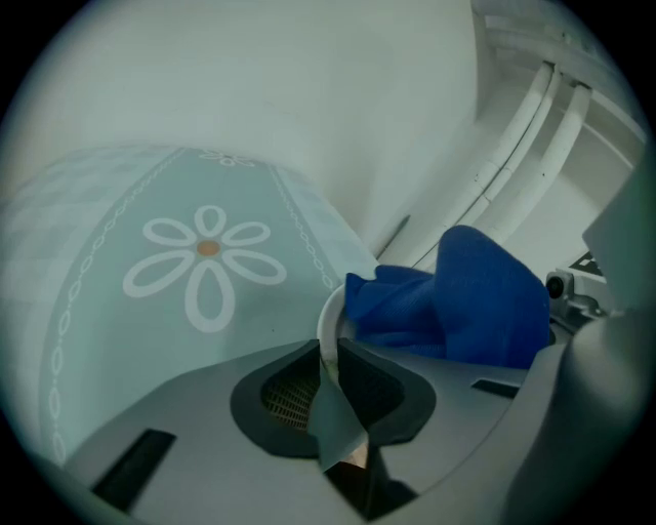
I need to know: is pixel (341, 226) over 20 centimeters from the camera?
Yes.
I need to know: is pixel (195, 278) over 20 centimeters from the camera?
No.
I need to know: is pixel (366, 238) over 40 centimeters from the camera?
Yes.
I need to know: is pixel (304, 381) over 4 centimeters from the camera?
Yes.
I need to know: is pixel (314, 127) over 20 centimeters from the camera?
Yes.
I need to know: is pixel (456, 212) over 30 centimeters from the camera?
Yes.
